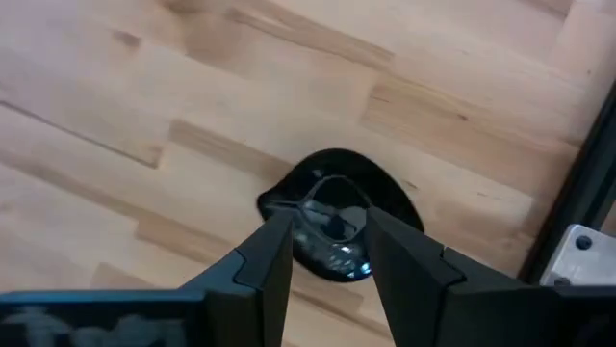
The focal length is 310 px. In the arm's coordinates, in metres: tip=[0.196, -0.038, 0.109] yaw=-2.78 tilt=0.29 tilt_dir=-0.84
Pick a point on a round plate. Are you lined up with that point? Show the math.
Round plate: at (336, 217)
Where the gripper would land: (339, 185)
Gap right in the picture ≈ -0.002 m
Gap up in the picture ≈ -0.023 m
Picture right, in the arm's axes = (cos(yaw), sin(yaw)) = (cos(-2.78), sin(-2.78)) = (-0.935, -0.354)
Picture up, in the arm's axes = (-sin(yaw), cos(yaw)) = (0.354, -0.935)
Move = gap right * picture right + gap up * picture up = -0.002 * (-0.935, -0.354) + (-0.023) * (0.354, -0.935) = (-0.006, 0.022) m
Target = tip + move = (0.196, -0.038) + (-0.006, 0.022) = (0.190, -0.016) m
Length of the move = sqrt((-0.006)^2 + 0.022^2) = 0.023 m
Lined up (within 0.02 m)? 0.023 >= 0.02, so no
